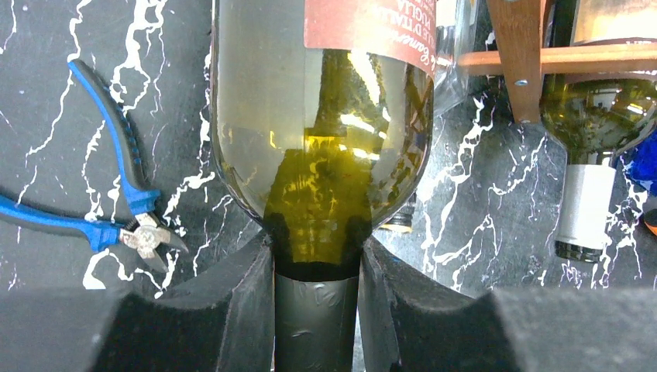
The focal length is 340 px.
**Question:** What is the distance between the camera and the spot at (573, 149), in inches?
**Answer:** About 9.4 inches

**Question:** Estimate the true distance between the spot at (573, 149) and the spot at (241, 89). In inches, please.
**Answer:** About 9.8 inches

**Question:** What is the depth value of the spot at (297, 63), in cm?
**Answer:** About 9.0 centimetres

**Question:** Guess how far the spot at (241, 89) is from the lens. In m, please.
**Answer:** About 0.096 metres

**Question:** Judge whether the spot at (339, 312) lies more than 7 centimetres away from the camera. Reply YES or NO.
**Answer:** YES

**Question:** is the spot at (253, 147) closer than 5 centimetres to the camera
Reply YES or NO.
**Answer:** NO

